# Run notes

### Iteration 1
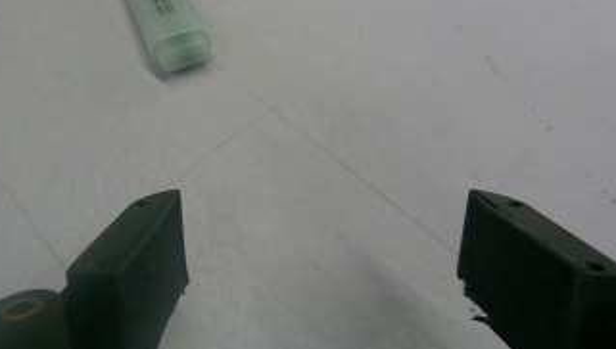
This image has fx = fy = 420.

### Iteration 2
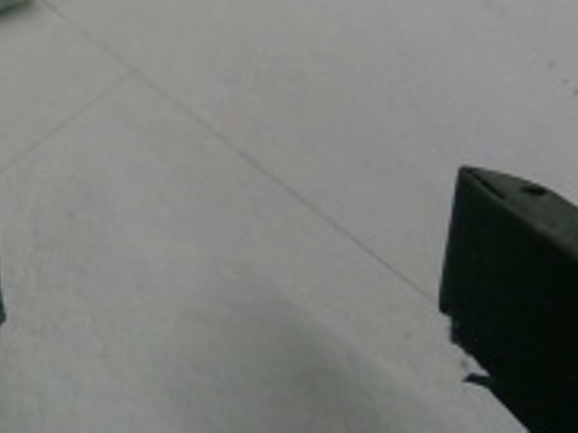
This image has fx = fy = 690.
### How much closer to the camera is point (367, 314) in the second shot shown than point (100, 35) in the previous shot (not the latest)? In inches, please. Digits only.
1.5

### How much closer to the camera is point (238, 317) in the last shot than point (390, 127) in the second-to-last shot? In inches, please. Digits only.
1.0

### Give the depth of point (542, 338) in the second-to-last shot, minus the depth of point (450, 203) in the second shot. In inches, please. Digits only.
-3.5

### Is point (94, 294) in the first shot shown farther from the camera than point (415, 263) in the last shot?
no

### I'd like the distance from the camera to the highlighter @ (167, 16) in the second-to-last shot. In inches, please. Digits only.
6.8

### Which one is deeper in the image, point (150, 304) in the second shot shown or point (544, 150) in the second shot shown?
point (544, 150) in the second shot shown

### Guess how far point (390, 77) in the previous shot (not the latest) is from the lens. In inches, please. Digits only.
7.2

